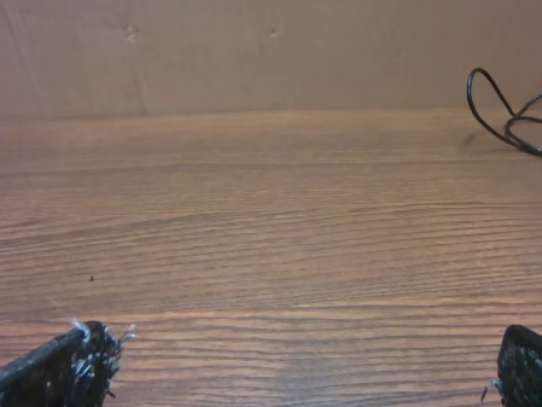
By my estimate, the surface at (146, 87) is 586 millimetres from the camera.
The camera is separated from the surface at (33, 36) by 549 millimetres.
The depth of the surface at (260, 75) is 571 millimetres.
